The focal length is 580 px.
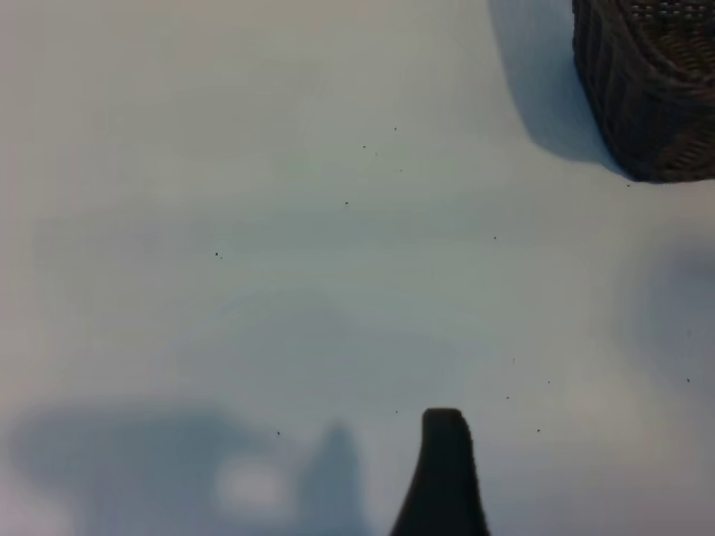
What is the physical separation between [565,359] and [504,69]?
18.1 cm

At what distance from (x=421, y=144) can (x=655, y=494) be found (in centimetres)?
20.2

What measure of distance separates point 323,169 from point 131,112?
0.113 metres

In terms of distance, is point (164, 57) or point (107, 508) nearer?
point (107, 508)

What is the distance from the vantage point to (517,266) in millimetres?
293

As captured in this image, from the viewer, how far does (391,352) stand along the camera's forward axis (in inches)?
10.59

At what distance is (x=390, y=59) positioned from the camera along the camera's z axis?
1.153 ft

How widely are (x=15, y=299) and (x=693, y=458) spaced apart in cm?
31.5

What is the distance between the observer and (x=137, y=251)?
0.937ft

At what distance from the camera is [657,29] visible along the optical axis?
36.9 cm

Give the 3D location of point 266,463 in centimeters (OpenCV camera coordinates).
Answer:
(-4.1, 8.9, 24.5)

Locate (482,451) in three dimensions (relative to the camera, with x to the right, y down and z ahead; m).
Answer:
(0.051, 0.086, 0.251)

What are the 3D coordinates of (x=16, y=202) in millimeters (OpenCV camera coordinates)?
(-176, -26, 294)

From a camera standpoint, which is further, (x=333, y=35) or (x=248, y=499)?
(x=333, y=35)

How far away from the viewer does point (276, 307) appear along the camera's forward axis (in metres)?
0.276

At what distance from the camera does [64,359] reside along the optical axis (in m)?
0.260

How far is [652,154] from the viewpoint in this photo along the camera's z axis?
0.292 m

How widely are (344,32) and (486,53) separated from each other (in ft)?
0.291

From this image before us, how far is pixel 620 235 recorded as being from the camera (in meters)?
0.305

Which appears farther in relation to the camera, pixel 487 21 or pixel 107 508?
pixel 487 21

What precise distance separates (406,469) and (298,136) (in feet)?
0.598
